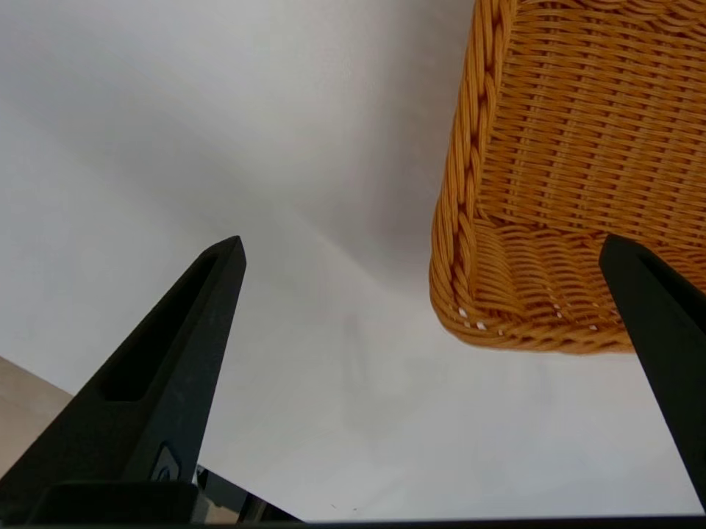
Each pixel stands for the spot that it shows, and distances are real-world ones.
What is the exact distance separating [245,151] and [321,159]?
1.52 inches

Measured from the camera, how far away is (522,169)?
255mm

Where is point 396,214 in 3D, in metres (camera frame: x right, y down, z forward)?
(0.025, -0.028, 0.267)

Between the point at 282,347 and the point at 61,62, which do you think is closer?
the point at 61,62

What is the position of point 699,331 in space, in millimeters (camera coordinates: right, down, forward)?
(63, 12, 81)

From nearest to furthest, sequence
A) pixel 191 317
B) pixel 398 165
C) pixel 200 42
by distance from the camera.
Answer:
1. pixel 191 317
2. pixel 200 42
3. pixel 398 165

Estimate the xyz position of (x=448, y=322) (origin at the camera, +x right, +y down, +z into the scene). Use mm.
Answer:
(40, 24, 195)

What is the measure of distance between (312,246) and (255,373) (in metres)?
0.085

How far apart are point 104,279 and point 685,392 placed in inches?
10.20

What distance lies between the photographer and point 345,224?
264 millimetres

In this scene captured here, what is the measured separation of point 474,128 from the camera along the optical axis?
6.88 inches

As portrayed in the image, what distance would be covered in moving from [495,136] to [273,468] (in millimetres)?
244

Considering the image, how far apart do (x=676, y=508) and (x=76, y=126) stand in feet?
1.700

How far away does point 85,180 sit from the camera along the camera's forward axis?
9.48 inches

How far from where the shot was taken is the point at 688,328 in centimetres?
8.2

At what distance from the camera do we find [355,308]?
0.281 metres

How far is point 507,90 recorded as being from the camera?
0.241 metres

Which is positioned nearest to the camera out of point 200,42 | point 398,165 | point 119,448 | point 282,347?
point 119,448

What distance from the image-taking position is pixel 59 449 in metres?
0.068

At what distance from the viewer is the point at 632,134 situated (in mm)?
256

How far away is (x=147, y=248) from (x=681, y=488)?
0.450 m

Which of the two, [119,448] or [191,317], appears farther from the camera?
[191,317]

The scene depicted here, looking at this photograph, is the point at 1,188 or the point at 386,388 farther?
the point at 386,388
